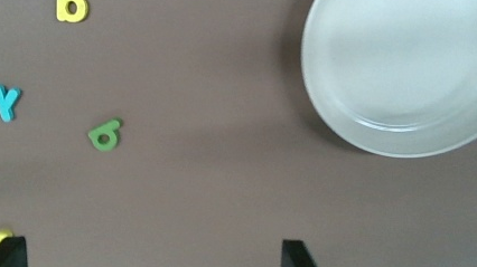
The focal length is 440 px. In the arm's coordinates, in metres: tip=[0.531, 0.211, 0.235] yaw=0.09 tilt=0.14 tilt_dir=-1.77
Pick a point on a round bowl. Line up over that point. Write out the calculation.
Round bowl: pixel (421, 50)
Spot straight below the gripper: (182, 92)
Error right in the image ≈ 0.209 m
Error up in the image ≈ 0.039 m
Image right, in the arm's axes = (cos(yaw), sin(yaw)) = (cos(0.09), sin(0.09)) = (0.996, 0.090)
Image up, in the arm's axes = (-sin(yaw), cos(yaw)) = (-0.090, 0.996)
Move = error right × image right + error up × image up = 0.209 × (0.996, 0.090) + 0.039 × (-0.090, 0.996) = (0.205, 0.058) m
Target = tip + move = (0.531, 0.211) + (0.205, 0.058) = (0.736, 0.269) m
Length of the move = √(0.205² + 0.058²) = 0.213 m
Lined up before the move (within 0.02 m)? 0.213 ≥ 0.02, so no
